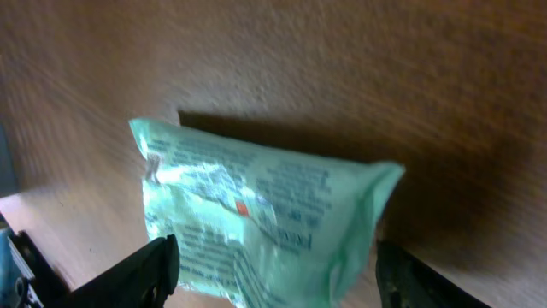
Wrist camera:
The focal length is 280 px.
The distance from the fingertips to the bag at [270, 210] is 1.6 cm.
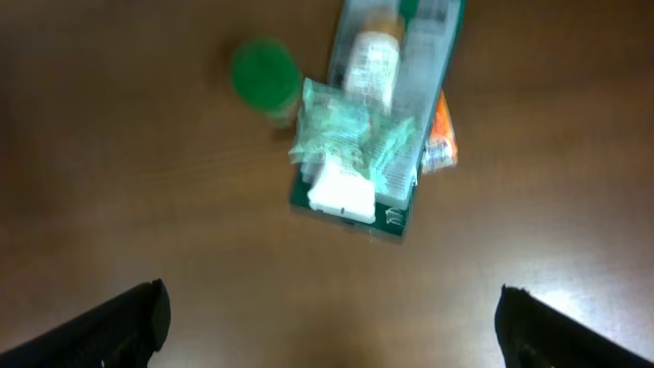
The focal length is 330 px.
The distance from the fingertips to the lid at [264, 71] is 27.9 cm.
